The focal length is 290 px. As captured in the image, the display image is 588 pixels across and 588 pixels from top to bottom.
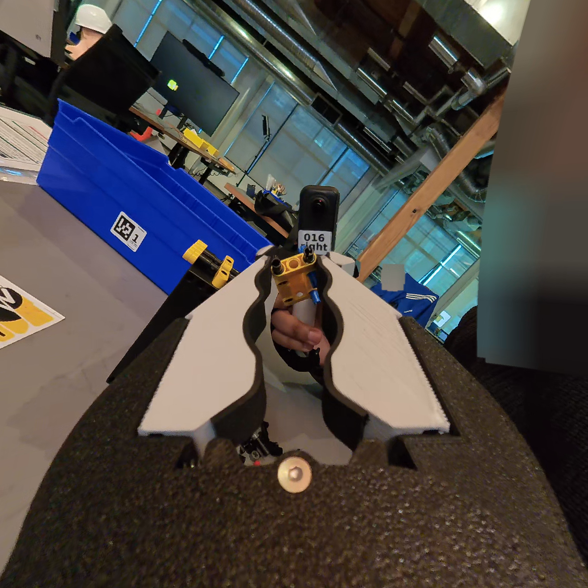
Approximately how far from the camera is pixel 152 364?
7.8 cm

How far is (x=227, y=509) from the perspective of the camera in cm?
4.8

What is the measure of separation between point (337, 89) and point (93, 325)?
5.574 metres

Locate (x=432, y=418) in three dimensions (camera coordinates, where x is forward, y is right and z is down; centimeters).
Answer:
(6.5, 3.1, 2.8)

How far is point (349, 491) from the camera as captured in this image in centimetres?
5.0

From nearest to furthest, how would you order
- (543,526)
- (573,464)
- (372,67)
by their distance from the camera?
(543,526)
(573,464)
(372,67)

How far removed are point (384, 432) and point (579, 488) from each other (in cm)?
22.1

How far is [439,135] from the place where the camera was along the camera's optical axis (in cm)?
347.7

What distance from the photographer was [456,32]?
83.03 inches

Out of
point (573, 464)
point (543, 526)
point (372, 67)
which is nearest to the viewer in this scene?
point (543, 526)

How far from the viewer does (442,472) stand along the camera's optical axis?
5.6 cm

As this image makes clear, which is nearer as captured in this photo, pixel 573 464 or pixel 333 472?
pixel 333 472

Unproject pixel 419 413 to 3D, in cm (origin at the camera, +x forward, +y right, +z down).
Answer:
(6.6, 2.9, 2.7)

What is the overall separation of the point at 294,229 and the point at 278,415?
137.6 cm

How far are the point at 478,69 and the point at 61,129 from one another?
3462 millimetres

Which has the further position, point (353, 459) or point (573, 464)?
point (573, 464)

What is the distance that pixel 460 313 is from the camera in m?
4.426

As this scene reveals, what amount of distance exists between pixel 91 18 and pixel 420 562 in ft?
9.495

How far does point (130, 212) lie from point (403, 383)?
1.183 feet

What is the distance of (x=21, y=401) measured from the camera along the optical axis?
0.541ft

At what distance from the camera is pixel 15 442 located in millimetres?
149

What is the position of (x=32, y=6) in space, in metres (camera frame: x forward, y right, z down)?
(0.209, -0.188, -0.207)

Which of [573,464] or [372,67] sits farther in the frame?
[372,67]
